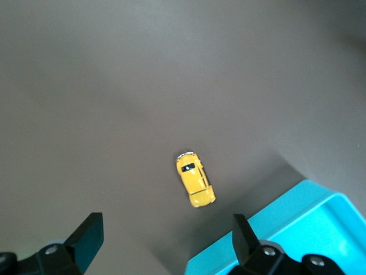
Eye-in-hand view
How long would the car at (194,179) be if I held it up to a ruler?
around 10.9 cm
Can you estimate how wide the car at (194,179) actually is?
around 4.6 cm
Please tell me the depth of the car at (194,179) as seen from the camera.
around 40.2 cm
